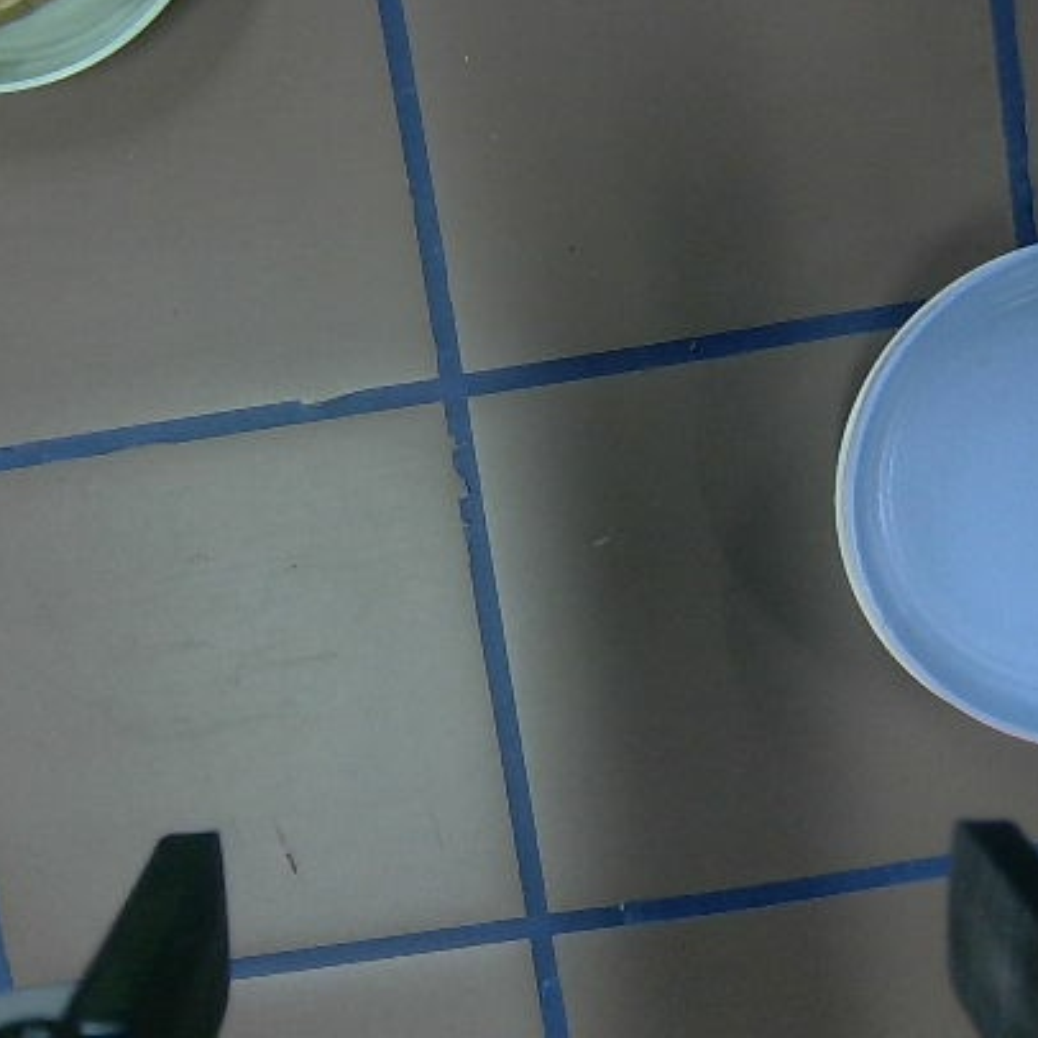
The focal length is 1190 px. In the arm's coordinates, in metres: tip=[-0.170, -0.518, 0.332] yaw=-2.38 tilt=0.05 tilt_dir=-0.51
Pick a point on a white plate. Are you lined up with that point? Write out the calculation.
White plate: at (108, 8)
Spot straight below the gripper: (536, 513)
Error right in the image ~ -0.169 m
Error up in the image ~ 0.210 m
Image right, in the arm's axes = (cos(yaw), sin(yaw)) = (cos(-2.38), sin(-2.38)) = (-0.724, -0.690)
Image up, in the arm's axes = (-sin(yaw), cos(yaw)) = (0.690, -0.724)
Move = error right * image right + error up * image up = -0.169 * (-0.724, -0.690) + 0.210 * (0.690, -0.724) = (0.267, -0.035) m
New position = tip + move = (-0.170, -0.518) + (0.267, -0.035) = (0.097, -0.553) m
Length of the move = sqrt(0.267**2 + (-0.035)**2) = 0.269 m
Lined up (within 0.02 m)? 0.269 >= 0.02, so no
